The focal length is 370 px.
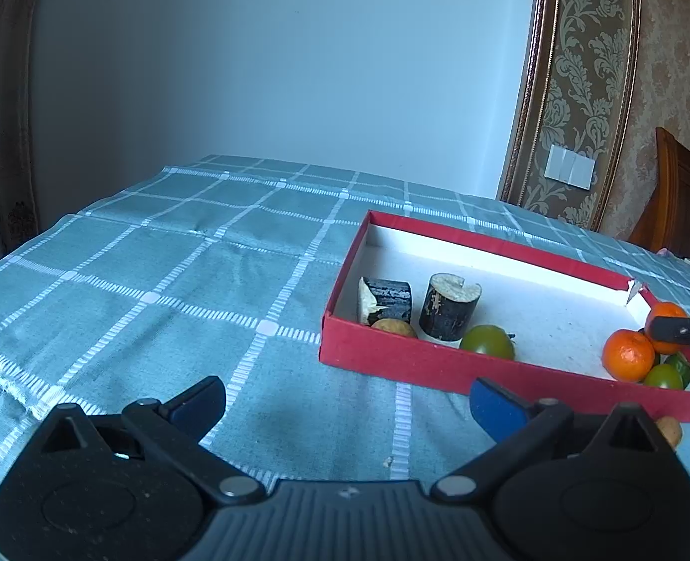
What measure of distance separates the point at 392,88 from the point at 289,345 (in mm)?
756

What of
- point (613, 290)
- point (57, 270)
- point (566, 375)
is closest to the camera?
point (566, 375)

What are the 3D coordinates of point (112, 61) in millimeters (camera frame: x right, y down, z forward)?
(-556, -531, 644)

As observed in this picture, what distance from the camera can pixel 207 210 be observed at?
399 millimetres

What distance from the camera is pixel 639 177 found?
3.067 feet

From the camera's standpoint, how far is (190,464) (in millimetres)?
65

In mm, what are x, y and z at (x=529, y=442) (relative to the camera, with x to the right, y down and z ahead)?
(42, 37, 72)

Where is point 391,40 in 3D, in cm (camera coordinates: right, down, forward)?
(10.6, -55.7, 72.4)

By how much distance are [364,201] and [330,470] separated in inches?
16.35

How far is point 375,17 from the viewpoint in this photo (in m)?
0.695

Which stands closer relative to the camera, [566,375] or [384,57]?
[566,375]

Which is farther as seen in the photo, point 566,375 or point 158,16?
point 158,16

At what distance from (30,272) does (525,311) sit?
440 mm

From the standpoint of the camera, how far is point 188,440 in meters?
0.074

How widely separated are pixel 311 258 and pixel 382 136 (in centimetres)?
60.9

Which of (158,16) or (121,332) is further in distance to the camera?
(158,16)

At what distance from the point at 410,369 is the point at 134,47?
3.019 feet

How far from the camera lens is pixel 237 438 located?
15.6 cm

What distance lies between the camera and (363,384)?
0.663 feet

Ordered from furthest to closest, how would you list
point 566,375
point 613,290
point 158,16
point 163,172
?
1. point 158,16
2. point 163,172
3. point 613,290
4. point 566,375

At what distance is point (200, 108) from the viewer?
2.459 feet

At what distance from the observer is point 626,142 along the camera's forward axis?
0.870 m

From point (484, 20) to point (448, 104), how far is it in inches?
10.13
